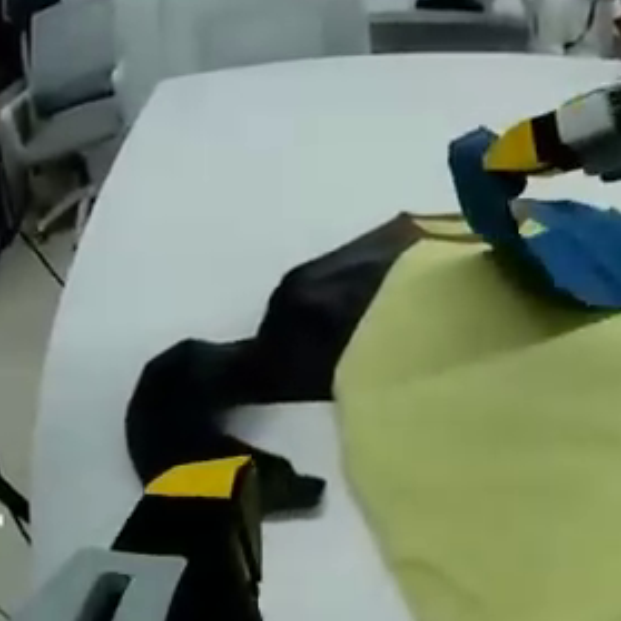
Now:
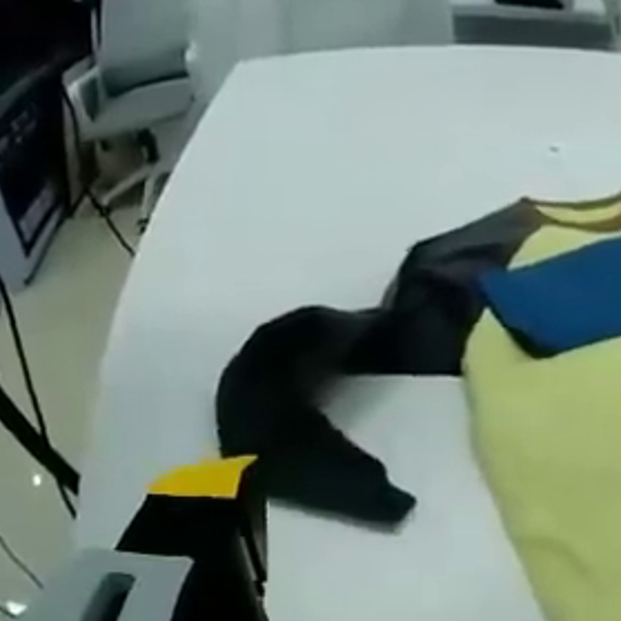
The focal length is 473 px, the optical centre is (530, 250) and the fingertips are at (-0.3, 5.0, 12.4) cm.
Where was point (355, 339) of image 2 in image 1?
[228, 370]
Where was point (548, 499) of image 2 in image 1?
[421, 521]
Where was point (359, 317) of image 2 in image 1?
[234, 348]
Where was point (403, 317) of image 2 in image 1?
[277, 345]
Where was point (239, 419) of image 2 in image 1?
[147, 451]
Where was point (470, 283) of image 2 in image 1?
[342, 306]
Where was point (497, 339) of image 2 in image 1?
[369, 361]
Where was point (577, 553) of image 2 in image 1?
[452, 573]
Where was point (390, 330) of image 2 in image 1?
[265, 359]
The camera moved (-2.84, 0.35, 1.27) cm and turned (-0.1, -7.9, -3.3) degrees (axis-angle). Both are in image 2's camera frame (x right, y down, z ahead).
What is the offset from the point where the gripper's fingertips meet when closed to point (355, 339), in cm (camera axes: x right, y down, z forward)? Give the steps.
Match in image 1: (228, 370)
Lens distortion: too large to triangulate
Depth by eye ≈ 27.9 cm
Right of the camera ≈ -11.0 cm
Down from the camera ≈ 5.6 cm
From the fingertips = (right, down, depth) - fingertips = (-11.0, 5.6, 27.9) - (-0.3, 5.0, 12.4) = (-10.7, 0.6, 15.5) cm
Between the fingers? no
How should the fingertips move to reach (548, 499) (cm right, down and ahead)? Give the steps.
Match in image 1: (421, 521)
Lens distortion: too large to triangulate
Depth by eye ≈ 22.9 cm
Right of the camera ≈ 1.0 cm
Down from the camera ≈ 13.4 cm
From the fingertips = (right, down, depth) - fingertips = (1.0, 13.4, 22.9) - (-0.3, 5.0, 12.4) = (1.3, 8.4, 10.5) cm
Between the fingers? no
